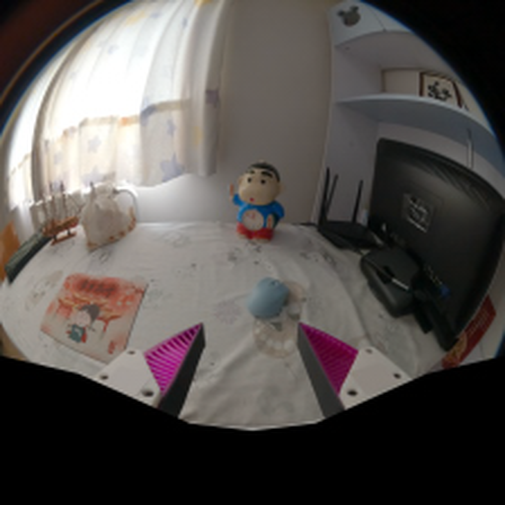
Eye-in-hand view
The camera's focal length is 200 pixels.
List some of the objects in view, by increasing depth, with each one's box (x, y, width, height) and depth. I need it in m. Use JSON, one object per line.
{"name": "blue computer mouse", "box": [248, 277, 41, 41], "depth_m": 0.344}
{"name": "white fabric bag", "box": [81, 185, 54, 65], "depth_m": 0.448}
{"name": "cartoon boy figurine", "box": [230, 162, 54, 79], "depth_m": 0.476}

